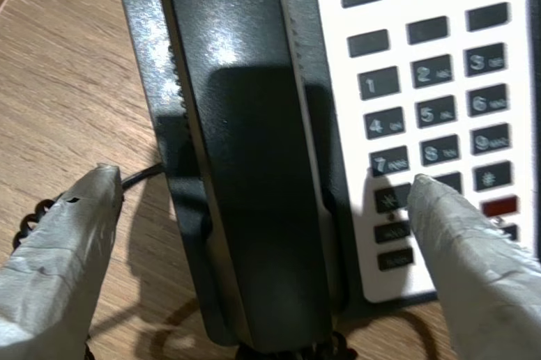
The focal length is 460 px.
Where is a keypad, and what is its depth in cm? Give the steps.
Position in the image: (431, 95)
Endpoints: (336, 126), (536, 117)
Span in the image = √((536 − 336)² + (126 − 117)²) = 200 px
Physical span ≈ 7.7 cm
Distance from the camera = focal length × physical span / span in the image = 460 × 7.7 / 200 = 17.7 cm
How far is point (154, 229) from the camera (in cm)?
22.9
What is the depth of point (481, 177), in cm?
18.1
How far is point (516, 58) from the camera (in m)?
0.168
